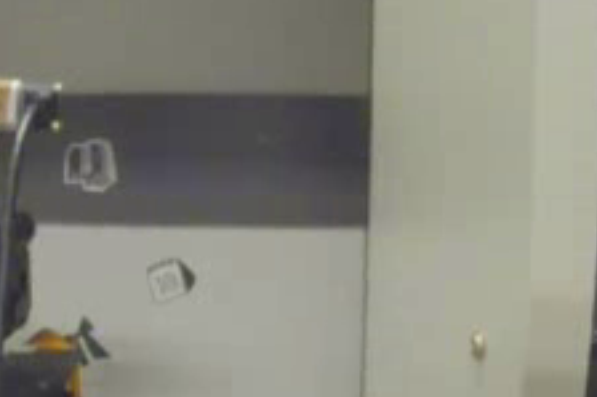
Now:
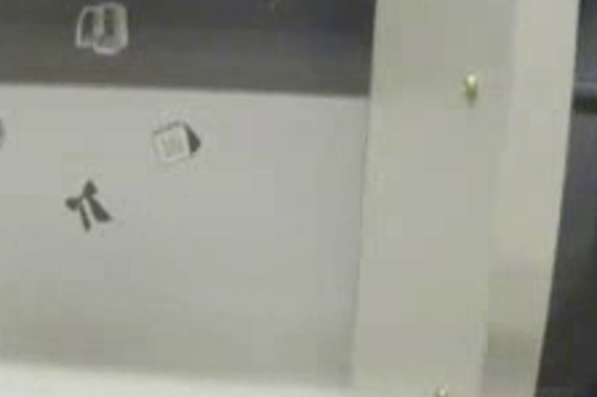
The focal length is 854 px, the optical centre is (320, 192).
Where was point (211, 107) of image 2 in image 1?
[205, 243]
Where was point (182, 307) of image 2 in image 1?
out of view
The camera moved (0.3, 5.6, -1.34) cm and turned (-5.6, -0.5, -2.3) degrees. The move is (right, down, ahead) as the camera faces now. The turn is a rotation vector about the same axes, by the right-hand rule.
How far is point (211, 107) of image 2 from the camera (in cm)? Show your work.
In image 1: (205, 243)
Lens distortion: too large to triangulate
Depth by eye ≈ 71.3 cm
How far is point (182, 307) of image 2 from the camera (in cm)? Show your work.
In image 1: out of view, so can't triangulate
Depth by eye ≈ 75.1 cm
